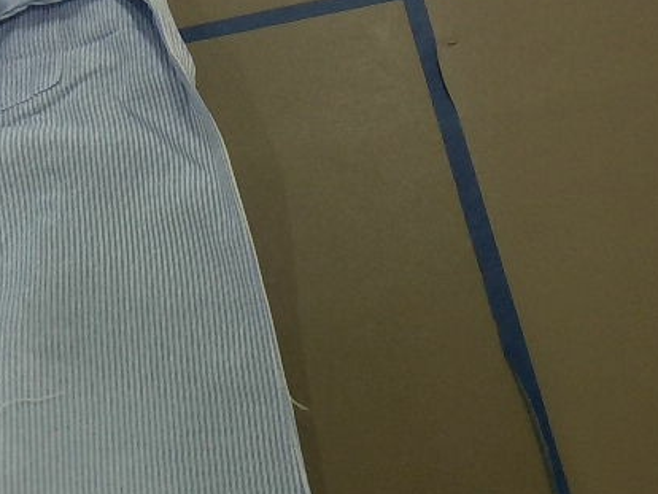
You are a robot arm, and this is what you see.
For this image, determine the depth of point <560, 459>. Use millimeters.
around 286 millimeters
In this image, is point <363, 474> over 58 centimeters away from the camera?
no
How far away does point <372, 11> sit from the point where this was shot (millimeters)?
around 371 millimeters
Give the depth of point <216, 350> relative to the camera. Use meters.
around 0.304 meters
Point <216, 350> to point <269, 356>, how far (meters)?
around 0.023 meters
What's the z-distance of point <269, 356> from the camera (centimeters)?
around 30.0 centimeters
